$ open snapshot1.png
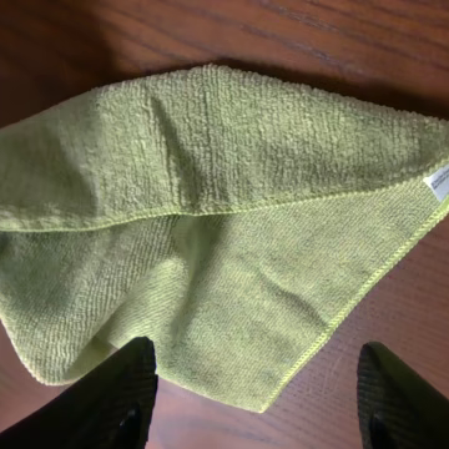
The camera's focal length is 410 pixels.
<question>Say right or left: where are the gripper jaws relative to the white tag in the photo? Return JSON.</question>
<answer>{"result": "left"}</answer>
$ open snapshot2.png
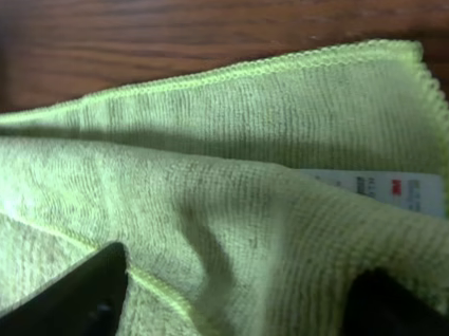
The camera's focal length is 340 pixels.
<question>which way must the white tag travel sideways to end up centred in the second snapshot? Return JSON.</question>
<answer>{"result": "left"}</answer>
